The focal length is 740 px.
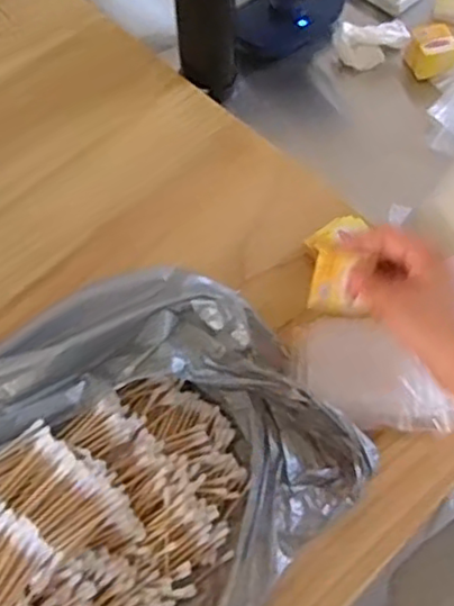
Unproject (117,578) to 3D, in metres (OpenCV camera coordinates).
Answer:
(-0.076, 0.186, 0.529)

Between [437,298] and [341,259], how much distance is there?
82 mm

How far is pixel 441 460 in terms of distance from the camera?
57.7 cm

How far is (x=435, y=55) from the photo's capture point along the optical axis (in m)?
0.81

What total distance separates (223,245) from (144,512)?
0.25m

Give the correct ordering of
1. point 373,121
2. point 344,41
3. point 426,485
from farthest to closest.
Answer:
point 373,121 → point 344,41 → point 426,485

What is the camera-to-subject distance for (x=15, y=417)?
0.56m

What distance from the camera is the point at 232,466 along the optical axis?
57.1 cm

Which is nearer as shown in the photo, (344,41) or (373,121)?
(344,41)

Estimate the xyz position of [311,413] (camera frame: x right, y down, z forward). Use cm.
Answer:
(6.5, 8.2, 58.5)

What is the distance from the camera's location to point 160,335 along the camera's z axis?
569mm

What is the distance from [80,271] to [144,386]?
18.7cm

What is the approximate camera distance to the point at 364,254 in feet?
1.72

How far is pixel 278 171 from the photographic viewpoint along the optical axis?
707 mm

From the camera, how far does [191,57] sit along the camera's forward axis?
2.622 feet

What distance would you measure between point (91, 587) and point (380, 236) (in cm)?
30.8

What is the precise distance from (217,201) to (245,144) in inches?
2.69

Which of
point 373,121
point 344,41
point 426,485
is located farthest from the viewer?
point 373,121

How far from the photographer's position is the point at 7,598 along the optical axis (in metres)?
0.49

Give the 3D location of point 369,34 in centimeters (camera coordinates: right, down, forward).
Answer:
(16.4, -31.2, 82.9)

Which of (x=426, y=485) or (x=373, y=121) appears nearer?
(x=426, y=485)

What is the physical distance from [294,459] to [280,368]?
0.07 m
